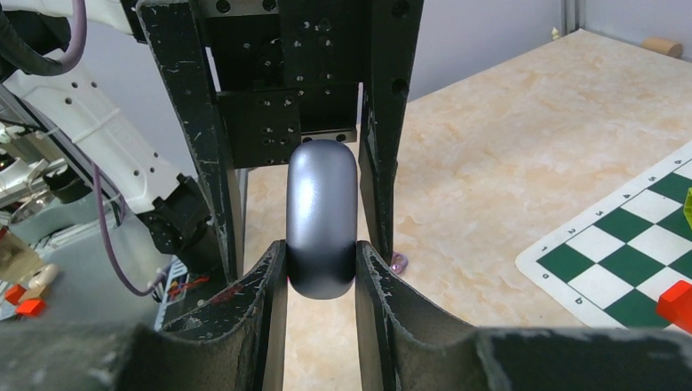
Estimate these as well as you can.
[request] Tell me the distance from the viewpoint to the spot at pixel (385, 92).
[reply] 16.9cm
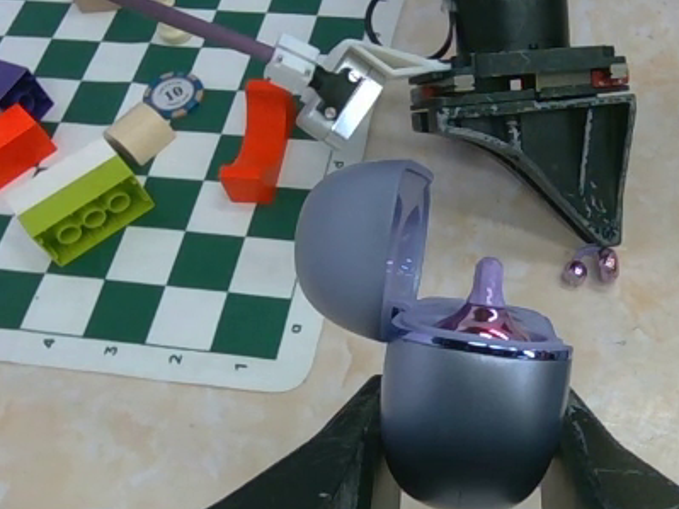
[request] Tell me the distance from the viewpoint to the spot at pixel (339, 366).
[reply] 39.1cm
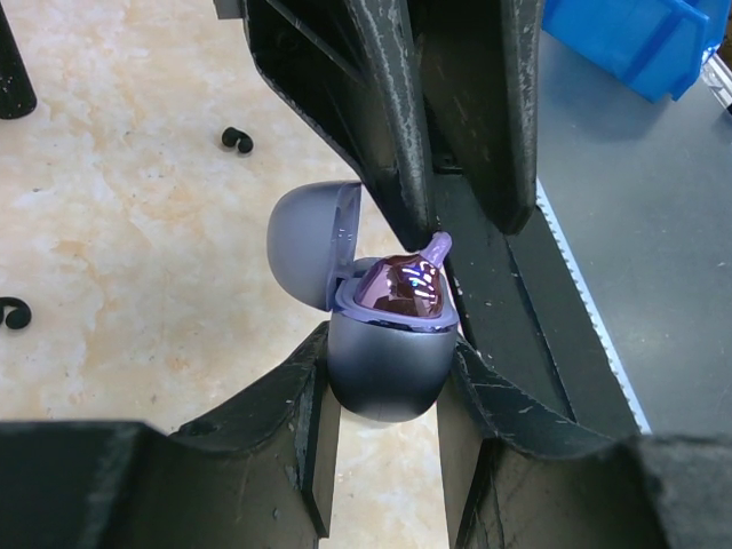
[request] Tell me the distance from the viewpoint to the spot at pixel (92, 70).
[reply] 43.8cm
